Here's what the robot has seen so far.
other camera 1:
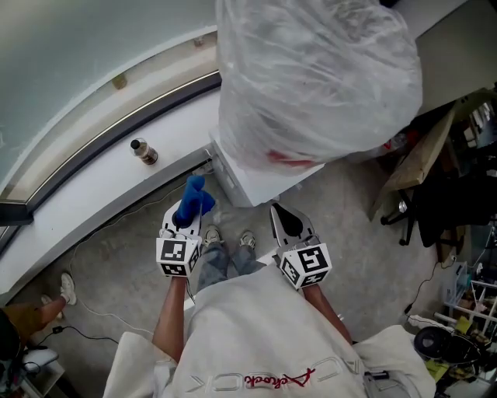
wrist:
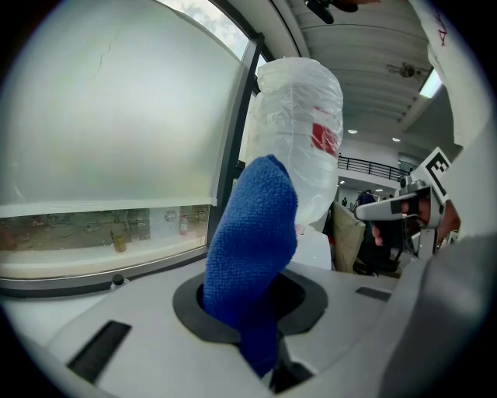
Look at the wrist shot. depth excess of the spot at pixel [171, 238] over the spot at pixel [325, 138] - 0.52 metres
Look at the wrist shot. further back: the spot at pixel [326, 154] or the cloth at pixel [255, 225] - the spot at pixel [326, 154]
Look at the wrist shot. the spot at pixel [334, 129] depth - 0.21 metres
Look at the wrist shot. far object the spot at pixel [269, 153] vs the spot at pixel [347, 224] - the spot at pixel [347, 224]
